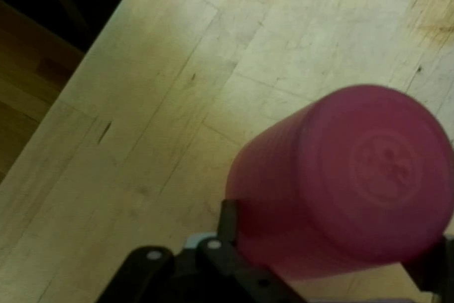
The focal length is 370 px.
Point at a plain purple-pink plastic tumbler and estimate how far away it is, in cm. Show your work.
Location: (343, 177)
Edges: (324, 97), (358, 269)
Size in the image = √((358 − 324)² + (269 − 97)²) = 175 px
Actual size ≈ 5.9 cm
Distance from the camera = focal length × actual size ÷ size in the image = 370 × 5.9 ÷ 175 = 12.5 cm
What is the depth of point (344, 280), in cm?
20.3
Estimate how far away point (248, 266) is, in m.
0.102
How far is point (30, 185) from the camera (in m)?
0.178
